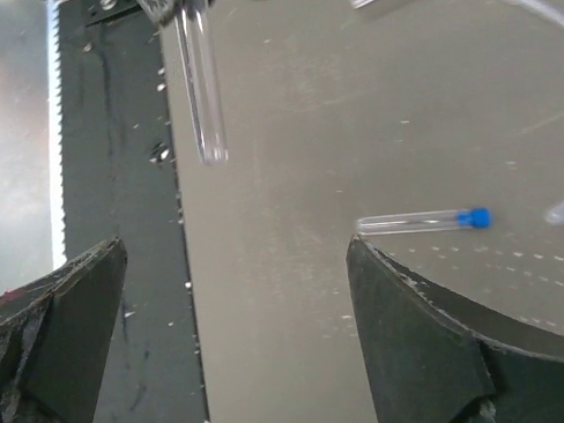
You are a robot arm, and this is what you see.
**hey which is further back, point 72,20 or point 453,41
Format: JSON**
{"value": "point 72,20"}

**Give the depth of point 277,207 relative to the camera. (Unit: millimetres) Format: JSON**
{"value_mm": 361}

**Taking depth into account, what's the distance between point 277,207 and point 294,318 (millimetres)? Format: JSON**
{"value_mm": 86}

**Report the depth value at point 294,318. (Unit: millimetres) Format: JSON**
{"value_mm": 339}

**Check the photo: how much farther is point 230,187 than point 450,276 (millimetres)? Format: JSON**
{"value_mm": 53}

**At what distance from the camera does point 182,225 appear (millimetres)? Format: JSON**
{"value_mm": 377}

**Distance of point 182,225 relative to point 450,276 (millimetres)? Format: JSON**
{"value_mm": 209}

